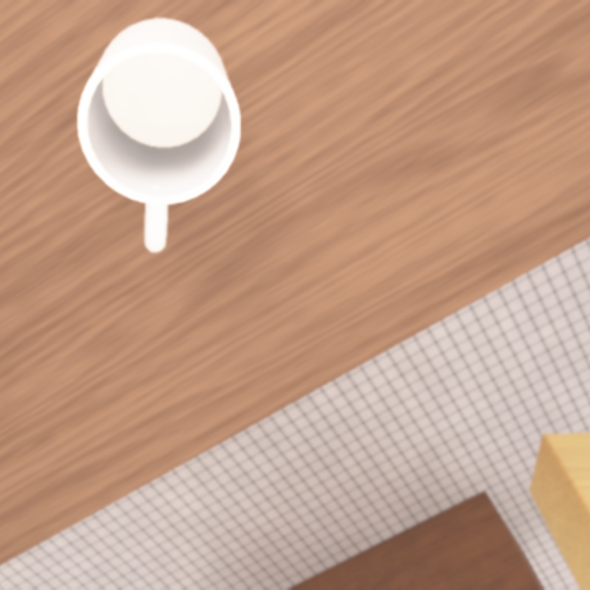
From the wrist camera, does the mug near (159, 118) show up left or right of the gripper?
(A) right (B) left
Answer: B
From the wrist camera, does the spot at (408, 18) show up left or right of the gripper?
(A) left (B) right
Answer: B
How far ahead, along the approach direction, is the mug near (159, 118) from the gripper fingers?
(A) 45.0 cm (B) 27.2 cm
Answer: B
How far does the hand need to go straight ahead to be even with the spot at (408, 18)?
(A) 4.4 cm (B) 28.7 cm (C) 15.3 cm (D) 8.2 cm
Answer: B
